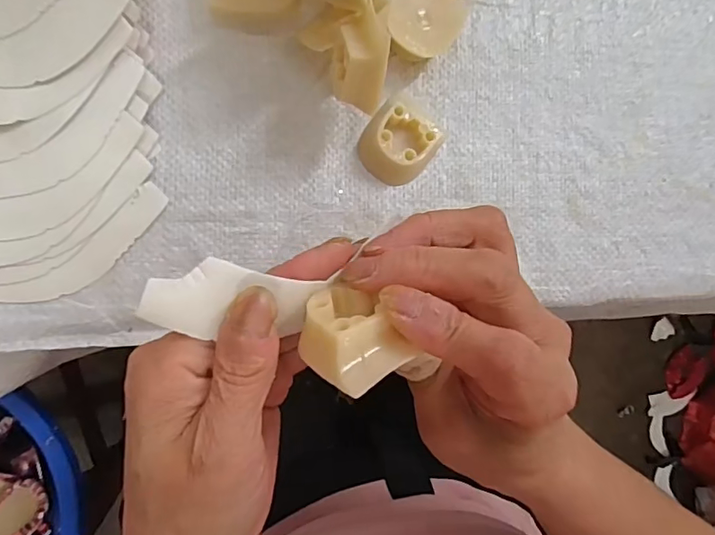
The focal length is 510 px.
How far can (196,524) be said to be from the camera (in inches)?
6.28

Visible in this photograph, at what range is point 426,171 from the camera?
0.286 metres

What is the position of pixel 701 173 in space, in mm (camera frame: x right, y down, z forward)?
(215, -58, 318)

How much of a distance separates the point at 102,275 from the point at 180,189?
0.057 metres

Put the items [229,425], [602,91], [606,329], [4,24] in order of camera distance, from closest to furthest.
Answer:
[229,425]
[4,24]
[602,91]
[606,329]

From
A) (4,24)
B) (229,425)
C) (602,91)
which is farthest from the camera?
(602,91)

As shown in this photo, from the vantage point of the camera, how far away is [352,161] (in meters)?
0.279

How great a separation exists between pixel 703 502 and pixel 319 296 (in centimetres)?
120.5

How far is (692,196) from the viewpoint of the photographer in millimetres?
314

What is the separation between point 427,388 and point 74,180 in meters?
0.192

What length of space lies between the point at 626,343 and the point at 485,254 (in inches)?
42.67

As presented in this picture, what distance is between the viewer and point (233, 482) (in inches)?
6.31

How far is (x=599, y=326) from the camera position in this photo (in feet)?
3.532

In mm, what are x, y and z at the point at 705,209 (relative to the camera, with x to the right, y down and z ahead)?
(216, -36, 316)

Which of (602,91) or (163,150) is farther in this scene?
(602,91)

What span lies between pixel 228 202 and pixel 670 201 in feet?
0.865

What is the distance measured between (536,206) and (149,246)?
0.705 feet

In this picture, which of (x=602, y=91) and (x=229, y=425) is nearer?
(x=229, y=425)

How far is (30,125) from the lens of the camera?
0.238 m

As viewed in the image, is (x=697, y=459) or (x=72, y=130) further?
(x=697, y=459)

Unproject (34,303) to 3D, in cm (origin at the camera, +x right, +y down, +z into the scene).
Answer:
(-15.7, 1.8, 24.7)

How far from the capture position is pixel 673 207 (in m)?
0.313

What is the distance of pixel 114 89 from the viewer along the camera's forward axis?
24.7cm
